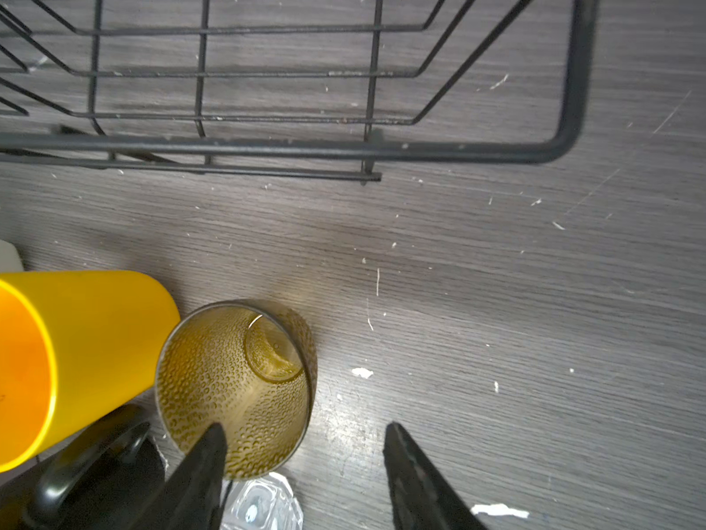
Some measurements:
Need depth of the point at (x=566, y=182) from the camera. Use a full sentence. Answer: The point at (x=566, y=182) lies at roughly 20.0 cm from the camera.
Length of the straight line joining the point at (x=471, y=191) and the point at (x=361, y=329)? Use a full sentence. Answer: The point at (x=471, y=191) and the point at (x=361, y=329) are 10.8 cm apart.
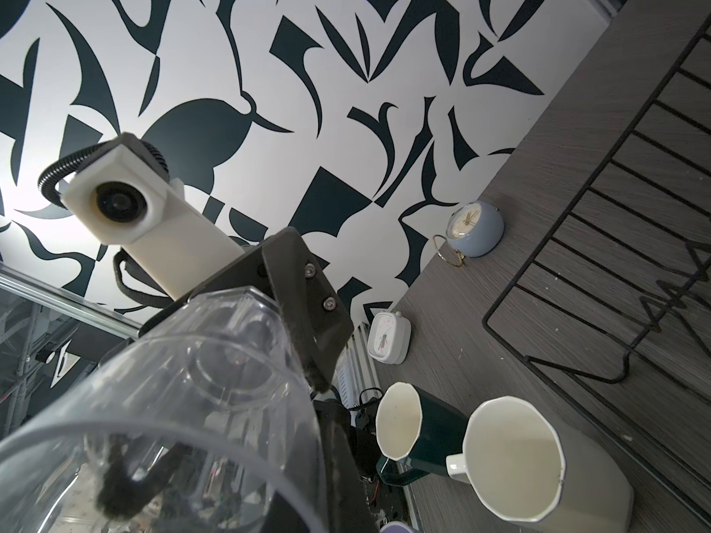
Need depth of the point at (x=402, y=22) from the camera. Use a full sentence. Answer: The point at (x=402, y=22) lies at roughly 54.0 cm from the camera.
Length of the straight line joining the point at (x=293, y=255) and the point at (x=536, y=302)? Use a full sentence. Answer: The point at (x=293, y=255) and the point at (x=536, y=302) are 39.3 cm apart.
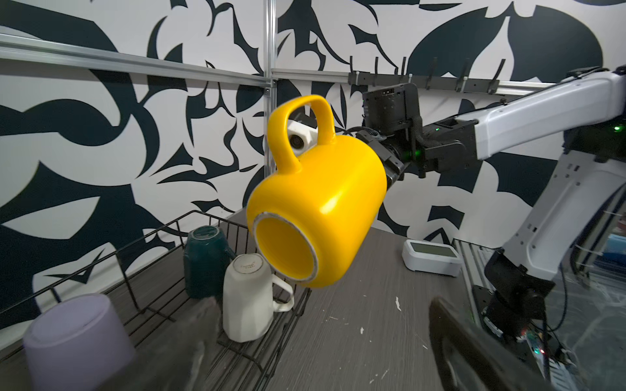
Need depth of the point at (x=204, y=276) from the camera. Use a full sentence. Answer: The point at (x=204, y=276) lies at roughly 39.9 cm from the camera.
Length of the straight line joining the point at (x=97, y=289) and the point at (x=72, y=332)? Use a full sentence. Answer: The point at (x=97, y=289) and the point at (x=72, y=332) are 34.8 cm apart.
